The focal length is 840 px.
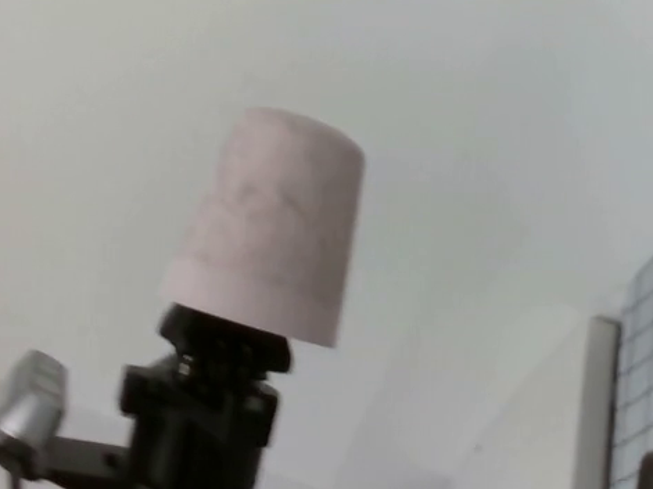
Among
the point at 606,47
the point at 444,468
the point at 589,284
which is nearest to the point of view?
the point at 606,47

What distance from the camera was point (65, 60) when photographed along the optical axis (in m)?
0.832

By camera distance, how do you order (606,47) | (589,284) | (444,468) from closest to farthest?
(606,47) < (589,284) < (444,468)

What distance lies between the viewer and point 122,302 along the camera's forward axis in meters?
1.188

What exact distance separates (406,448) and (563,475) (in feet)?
1.697

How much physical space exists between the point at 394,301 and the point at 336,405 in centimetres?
33.7

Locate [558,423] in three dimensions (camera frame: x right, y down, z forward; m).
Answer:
(0.267, 0.207, 0.955)

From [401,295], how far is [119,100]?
40.2cm

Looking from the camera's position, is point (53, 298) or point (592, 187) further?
point (53, 298)

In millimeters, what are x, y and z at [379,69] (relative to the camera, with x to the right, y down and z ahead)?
(47, -154, 747)

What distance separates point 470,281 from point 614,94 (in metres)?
0.324

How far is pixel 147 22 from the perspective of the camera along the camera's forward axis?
0.770 meters

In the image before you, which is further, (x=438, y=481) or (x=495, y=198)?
(x=438, y=481)

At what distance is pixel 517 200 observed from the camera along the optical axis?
0.837 m

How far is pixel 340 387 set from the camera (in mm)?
1266

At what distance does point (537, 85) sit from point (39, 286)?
78.6 cm

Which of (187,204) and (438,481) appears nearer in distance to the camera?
(187,204)

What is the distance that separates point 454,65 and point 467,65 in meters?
0.012

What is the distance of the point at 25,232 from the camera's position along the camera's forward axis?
1100mm

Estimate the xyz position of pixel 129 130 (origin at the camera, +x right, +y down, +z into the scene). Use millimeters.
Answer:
(-205, -119, 893)

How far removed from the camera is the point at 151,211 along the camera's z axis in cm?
99.7

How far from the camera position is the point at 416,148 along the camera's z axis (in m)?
0.815

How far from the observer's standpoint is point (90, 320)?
1253mm
